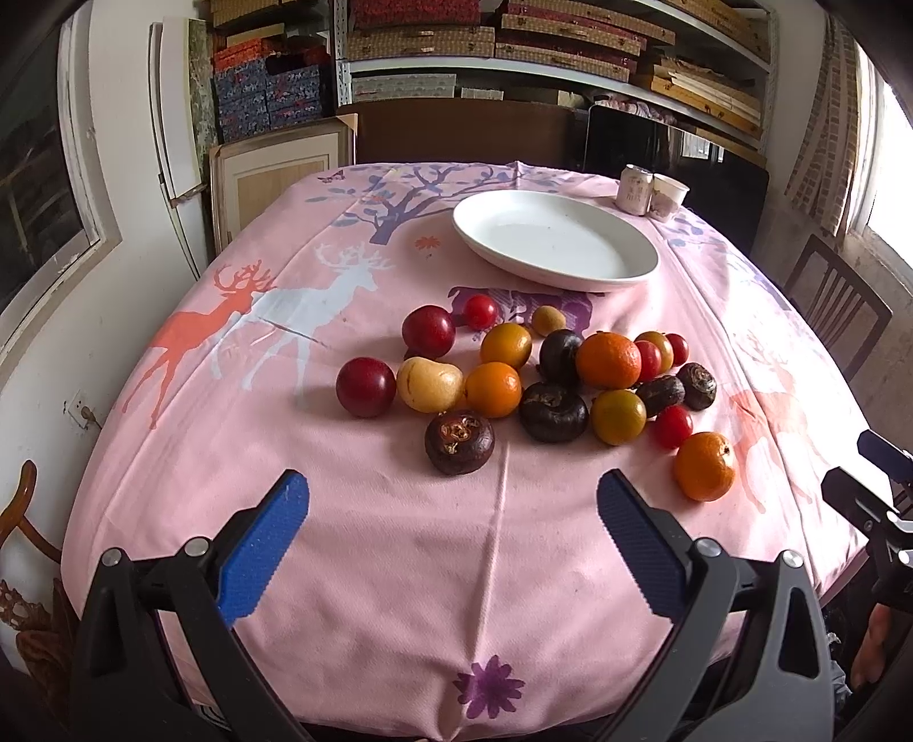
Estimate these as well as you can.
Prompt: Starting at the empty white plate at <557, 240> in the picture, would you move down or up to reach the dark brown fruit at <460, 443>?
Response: down

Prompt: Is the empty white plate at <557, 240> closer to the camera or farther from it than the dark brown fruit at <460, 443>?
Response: farther

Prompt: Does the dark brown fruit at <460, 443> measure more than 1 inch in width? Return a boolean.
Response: true

